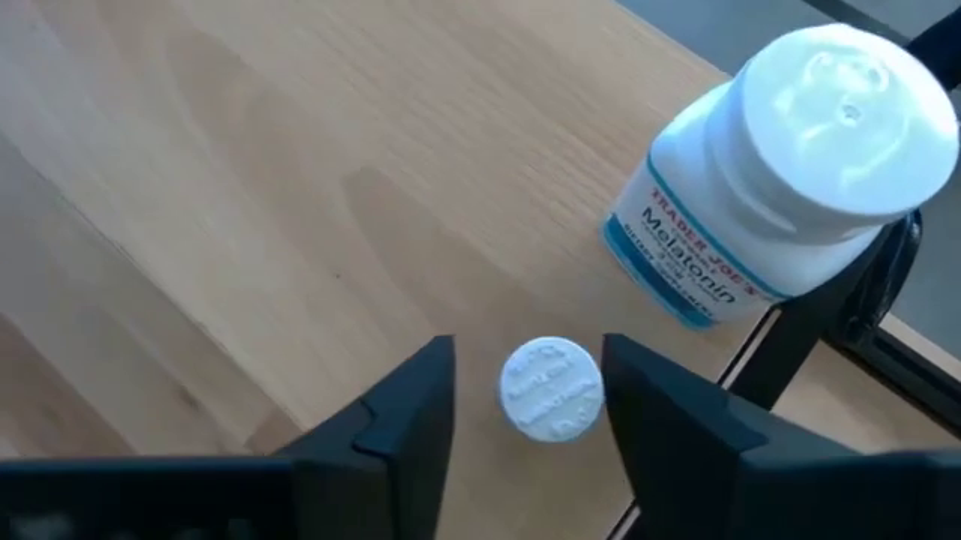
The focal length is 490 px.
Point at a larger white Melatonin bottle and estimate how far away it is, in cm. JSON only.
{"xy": [781, 150], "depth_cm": 8.4}
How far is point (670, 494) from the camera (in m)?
0.076
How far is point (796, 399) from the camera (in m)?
0.302
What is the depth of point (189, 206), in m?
0.174
